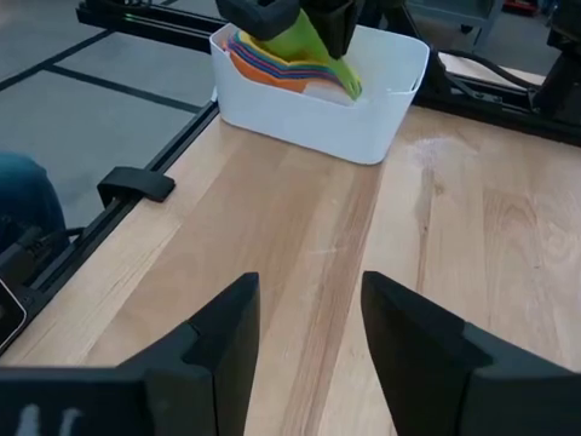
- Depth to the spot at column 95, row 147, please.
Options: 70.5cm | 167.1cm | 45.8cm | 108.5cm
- 167.1cm
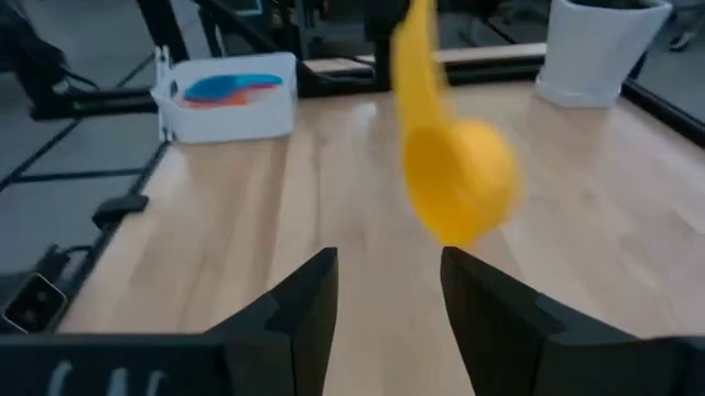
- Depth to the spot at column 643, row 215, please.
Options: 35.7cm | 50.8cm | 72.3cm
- 35.7cm
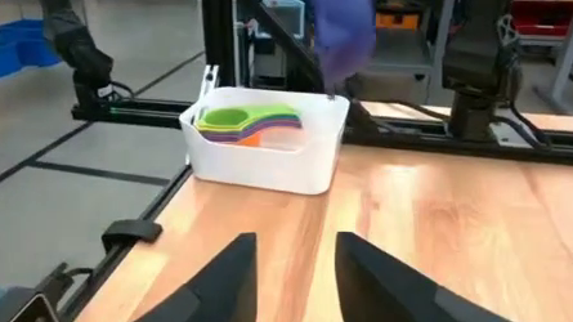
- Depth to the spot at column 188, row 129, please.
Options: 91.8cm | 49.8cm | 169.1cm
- 49.8cm
